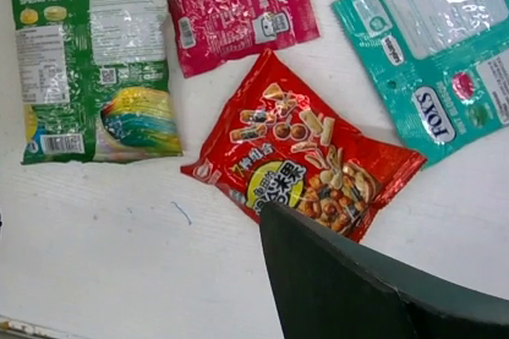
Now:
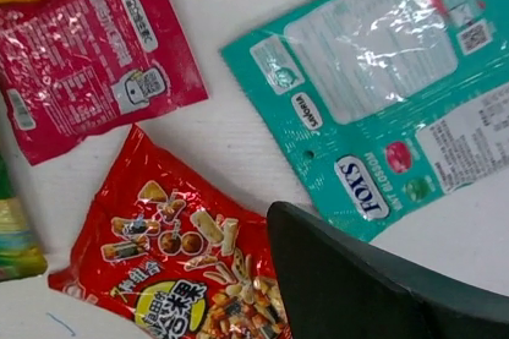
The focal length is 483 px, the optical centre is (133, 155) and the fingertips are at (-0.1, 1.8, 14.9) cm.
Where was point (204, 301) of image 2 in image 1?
[303, 182]
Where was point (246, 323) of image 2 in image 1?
[334, 204]
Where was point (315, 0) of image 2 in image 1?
out of view
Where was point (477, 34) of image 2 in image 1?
out of view
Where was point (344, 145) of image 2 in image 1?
[420, 76]
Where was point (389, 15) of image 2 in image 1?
out of view
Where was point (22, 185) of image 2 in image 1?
[175, 92]
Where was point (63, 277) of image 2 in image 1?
[193, 165]
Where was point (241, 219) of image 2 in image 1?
[337, 122]
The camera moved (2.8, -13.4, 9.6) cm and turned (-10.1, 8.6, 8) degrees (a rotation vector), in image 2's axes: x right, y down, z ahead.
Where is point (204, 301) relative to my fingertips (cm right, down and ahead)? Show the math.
Match in image 1: (303, 182)
Lens distortion: small
Without the rotation = (303, 182) rotated by (10.1, -8.6, -8) degrees = (222, 79)
Parallax in y = 79 − 301 = -222 px
Pixels from centre = 79 − 155 = -76 px
Depth = (focal length × move down − pixels from centre × move ahead) ÷ parallax = (483 × (-13.4) − (-76) × 9.6) ÷ (-222) = (-6472.2 − (-729.6)) ÷ (-222) = -5742.6 ÷ (-222) = 25.9 cm
Right of the camera = (x − centre x) × depth ÷ focal length = (204 − 133) × 25.9 ÷ 483 = 3.8 cm
Down from the camera = (y − centre y) × depth ÷ focal length = (301 − 155) × 25.9 ÷ 483 = 7.8 cm
From the fingertips = (right, down, depth) − fingertips = (3.8, 7.8, 25.9) − (-0.1, 1.8, 14.9) = (3.9, 6.0, 11.0) cm
Between the fingers? no
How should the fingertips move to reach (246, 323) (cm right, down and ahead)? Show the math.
Match in image 1: (334, 204)
Lens distortion: small
Without the rotation = (334, 204) rotated by (10.1, -8.6, -8) degrees = (253, 96)
Parallax in y = 96 − 323 = -227 px
Pixels from centre = 96 − 155 = -59 px
Depth = (focal length × move down − pixels from centre × move ahead) ÷ parallax = (483 × (-13.4) − (-59) × 9.6) ÷ (-227) = (-6472.2 − (-566.4)) ÷ (-227) = -5905.8 ÷ (-227) = 26.0 cm
Right of the camera = (x − centre x) × depth ÷ focal length = (246 − 133) × 26.0 ÷ 483 = 6.1 cm
Down from the camera = (y − centre y) × depth ÷ focal length = (323 − 155) × 26.0 ÷ 483 = 9.0 cm
From the fingertips = (right, down, depth) − fingertips = (6.1, 9.0, 26.0) − (-0.1, 1.8, 14.9) = (6.2, 7.2, 11.1) cm
Between the fingers? no
